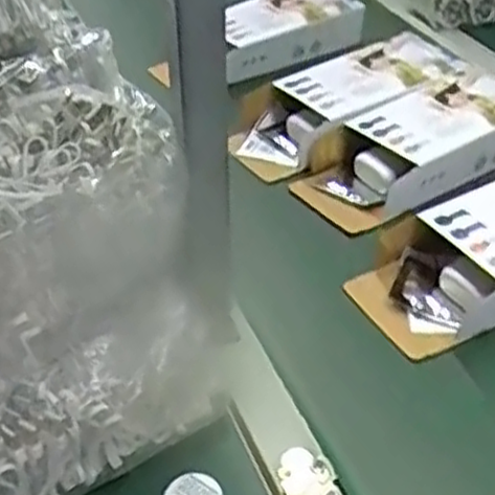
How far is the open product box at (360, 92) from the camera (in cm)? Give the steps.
Opposite edges: (236, 157), (428, 42)
Real size ~ 23.4 cm
Apparent size = sqrt((428 - 236)**2 + (157 - 42)**2) = 224 px
Focal length ~ 780 px
Depth = focal length * real size / apparent size = 780 * 23.4 / 224 = 81.5 cm
